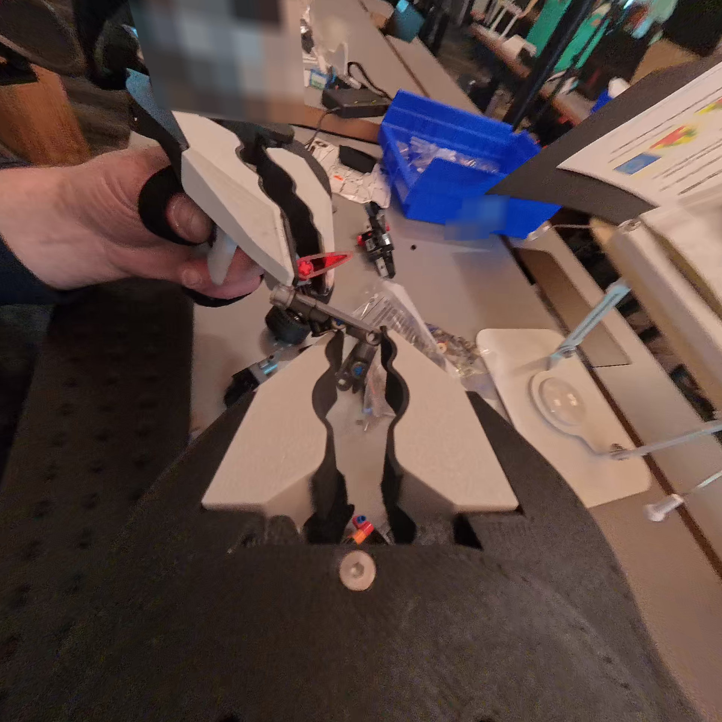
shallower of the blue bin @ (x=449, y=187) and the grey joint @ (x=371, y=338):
the grey joint
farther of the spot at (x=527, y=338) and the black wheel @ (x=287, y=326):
the spot at (x=527, y=338)
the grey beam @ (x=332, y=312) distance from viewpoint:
11.9 centimeters
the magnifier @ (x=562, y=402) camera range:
37.6 centimeters
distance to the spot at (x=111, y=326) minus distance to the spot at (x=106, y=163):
8.2 centimeters
